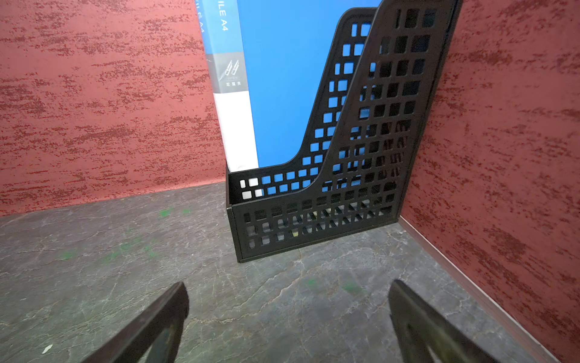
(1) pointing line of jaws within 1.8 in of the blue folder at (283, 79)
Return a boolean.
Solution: false
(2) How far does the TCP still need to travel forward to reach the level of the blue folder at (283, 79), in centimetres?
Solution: 23.8
